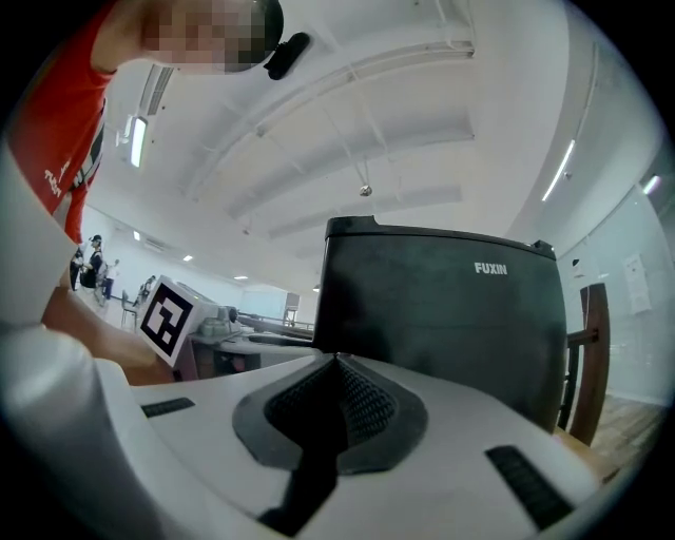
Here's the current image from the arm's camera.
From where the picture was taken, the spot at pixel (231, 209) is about 3.94 m away.
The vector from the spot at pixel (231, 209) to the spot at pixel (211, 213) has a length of 0.61 m.
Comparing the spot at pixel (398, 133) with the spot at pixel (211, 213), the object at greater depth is the spot at pixel (211, 213).
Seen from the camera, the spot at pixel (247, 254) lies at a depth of 5.56 m.
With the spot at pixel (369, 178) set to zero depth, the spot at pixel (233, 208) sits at 0.99 m.
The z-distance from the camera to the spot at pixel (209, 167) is 2.28 m.
